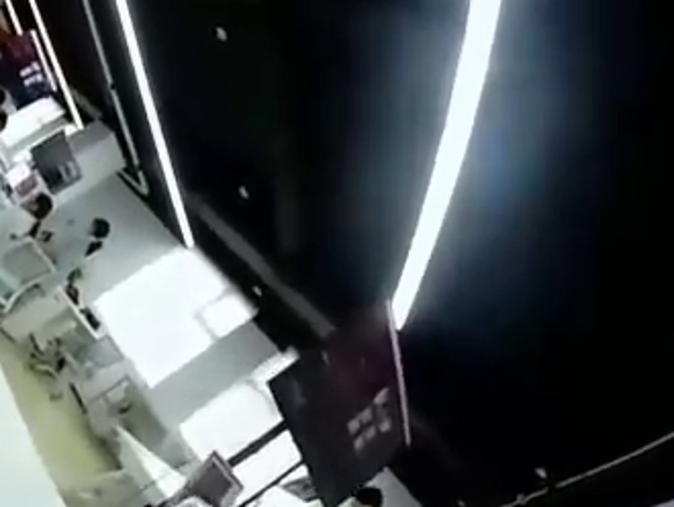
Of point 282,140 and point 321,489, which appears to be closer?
point 321,489

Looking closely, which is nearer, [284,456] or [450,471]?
[450,471]

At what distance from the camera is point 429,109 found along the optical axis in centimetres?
225.3

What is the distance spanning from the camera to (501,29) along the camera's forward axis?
1365 mm

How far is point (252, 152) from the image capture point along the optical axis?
367.2cm

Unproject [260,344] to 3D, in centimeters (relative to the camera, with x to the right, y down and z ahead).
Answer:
(-97.8, 116.5, 541.8)

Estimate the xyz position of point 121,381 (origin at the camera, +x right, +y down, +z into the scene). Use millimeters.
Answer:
(-2538, 1478, 4509)

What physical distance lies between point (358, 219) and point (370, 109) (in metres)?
0.943

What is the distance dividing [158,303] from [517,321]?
4503 millimetres

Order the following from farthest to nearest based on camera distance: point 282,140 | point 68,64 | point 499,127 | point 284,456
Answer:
point 68,64 → point 284,456 → point 282,140 → point 499,127

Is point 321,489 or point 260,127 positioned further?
point 260,127

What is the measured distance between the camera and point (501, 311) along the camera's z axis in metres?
2.644

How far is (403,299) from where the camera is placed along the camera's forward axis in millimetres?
2724

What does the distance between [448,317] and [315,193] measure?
1390mm

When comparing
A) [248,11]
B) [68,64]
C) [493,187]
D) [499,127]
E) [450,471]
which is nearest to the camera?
[499,127]

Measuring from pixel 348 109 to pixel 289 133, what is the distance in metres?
0.686

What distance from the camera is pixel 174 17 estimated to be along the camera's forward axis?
3.104 metres

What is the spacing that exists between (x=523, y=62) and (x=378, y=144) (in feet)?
3.717

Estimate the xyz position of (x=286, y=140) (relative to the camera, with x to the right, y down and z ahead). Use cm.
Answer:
(-35.8, -88.0, 325.9)

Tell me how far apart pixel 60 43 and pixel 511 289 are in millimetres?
6698

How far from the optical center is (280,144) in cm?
332.0

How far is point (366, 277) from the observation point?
3578 millimetres

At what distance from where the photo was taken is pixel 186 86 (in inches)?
145.13
